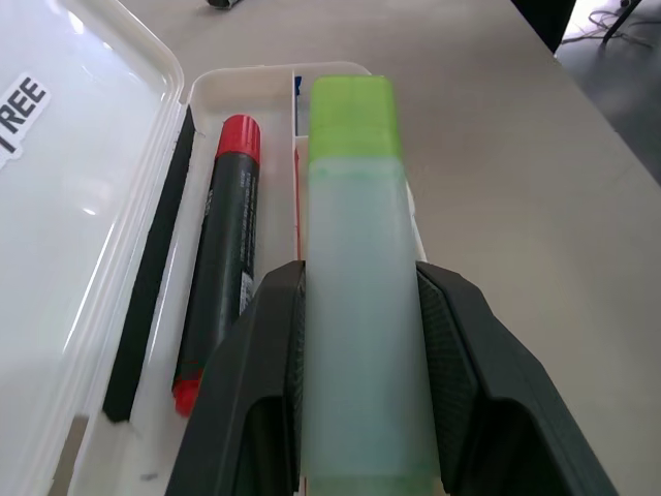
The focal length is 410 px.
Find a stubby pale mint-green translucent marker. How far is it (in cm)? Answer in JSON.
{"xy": [368, 417], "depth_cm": 7.3}
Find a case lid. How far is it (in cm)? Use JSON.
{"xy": [90, 85], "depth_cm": 15.1}
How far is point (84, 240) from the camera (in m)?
0.118
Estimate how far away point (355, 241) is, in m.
0.094
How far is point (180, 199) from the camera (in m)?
0.161
